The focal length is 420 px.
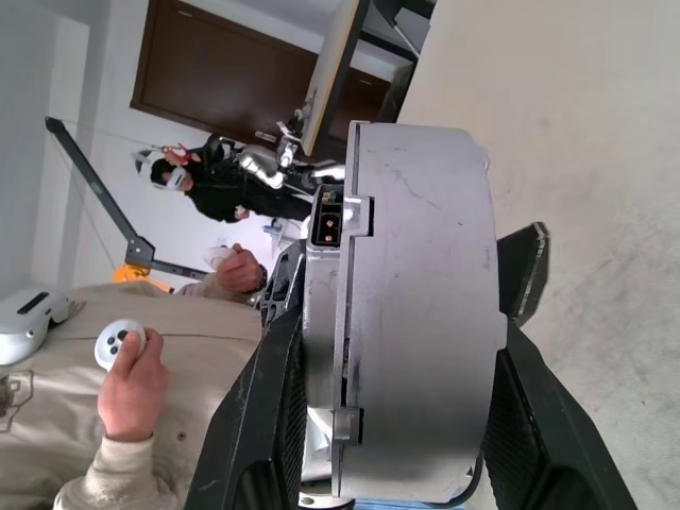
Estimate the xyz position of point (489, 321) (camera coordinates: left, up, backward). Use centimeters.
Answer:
(-2.6, -1.1, -7.1)

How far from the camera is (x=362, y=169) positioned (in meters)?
0.084

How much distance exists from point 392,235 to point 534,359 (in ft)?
0.109

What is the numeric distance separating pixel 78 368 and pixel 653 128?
0.635 m

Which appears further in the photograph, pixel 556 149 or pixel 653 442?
pixel 556 149

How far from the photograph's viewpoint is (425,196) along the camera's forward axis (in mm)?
79

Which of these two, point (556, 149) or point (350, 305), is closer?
point (350, 305)

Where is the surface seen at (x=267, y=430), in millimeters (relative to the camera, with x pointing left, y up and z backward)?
(10, -26, -63)

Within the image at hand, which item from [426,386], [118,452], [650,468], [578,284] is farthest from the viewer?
[118,452]

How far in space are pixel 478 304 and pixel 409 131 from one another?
4.2cm

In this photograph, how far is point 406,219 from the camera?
76 mm

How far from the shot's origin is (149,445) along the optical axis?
480mm

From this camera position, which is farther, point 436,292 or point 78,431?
point 78,431

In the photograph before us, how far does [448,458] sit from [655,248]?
0.568 feet

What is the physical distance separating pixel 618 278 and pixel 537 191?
0.098m

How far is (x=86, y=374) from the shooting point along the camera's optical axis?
1.774 ft

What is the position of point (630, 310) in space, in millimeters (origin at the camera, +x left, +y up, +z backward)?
(-138, -26, -193)

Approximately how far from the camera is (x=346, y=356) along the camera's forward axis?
7.1 cm

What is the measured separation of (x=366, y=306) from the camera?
0.070m

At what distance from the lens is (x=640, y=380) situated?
0.591ft

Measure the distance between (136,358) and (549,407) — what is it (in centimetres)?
51.4

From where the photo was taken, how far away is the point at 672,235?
0.185 meters

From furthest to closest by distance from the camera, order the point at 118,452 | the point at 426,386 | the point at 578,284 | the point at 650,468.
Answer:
the point at 118,452 → the point at 578,284 → the point at 650,468 → the point at 426,386
